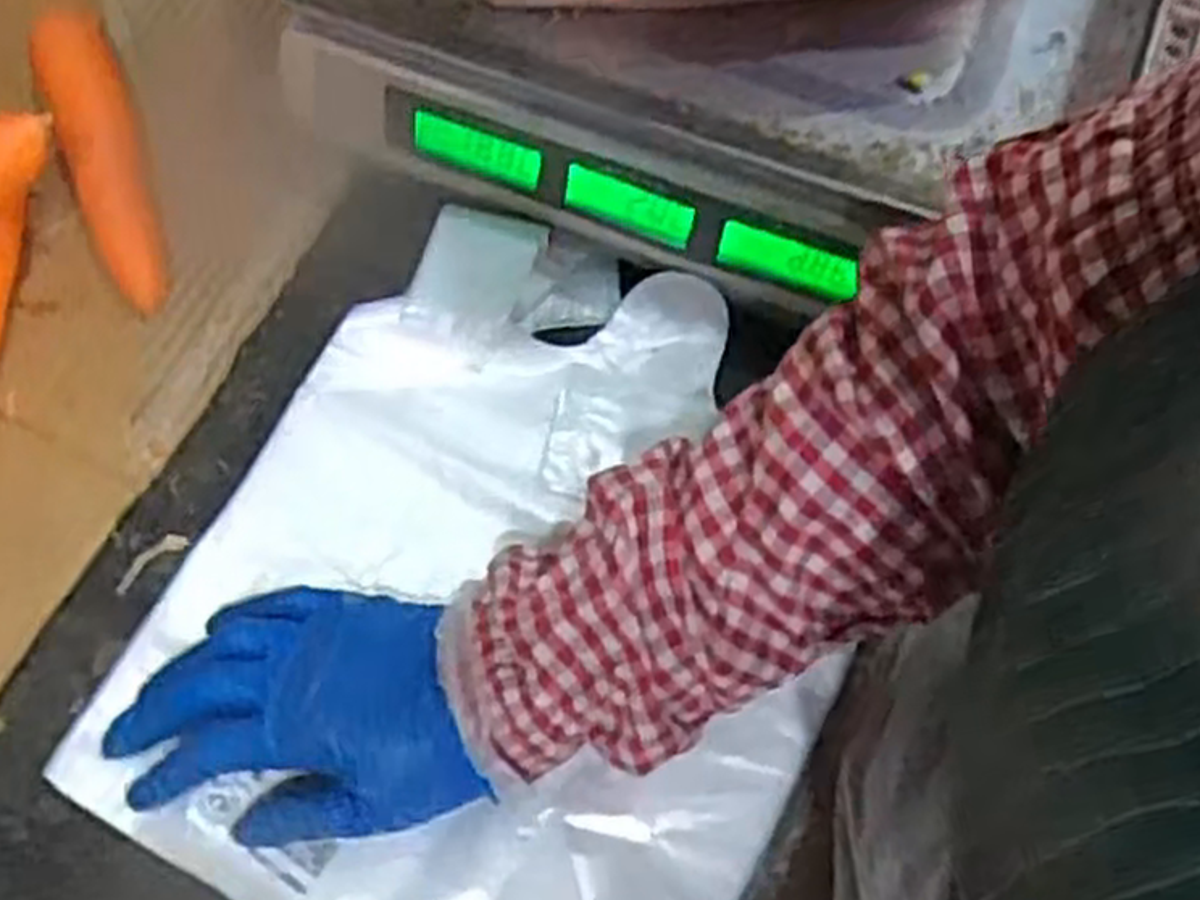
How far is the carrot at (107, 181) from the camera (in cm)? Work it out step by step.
Opposite edges: (55, 8), (159, 309)
Real size ≈ 14.1 cm
Apparent size = √((159 − 55)² + (309 − 8)²) = 318 px
Focal length ≈ 1290 px
Distance from the camera = focal length × real size ÷ apparent size = 1290 × 14.1 ÷ 318 = 57.2 cm
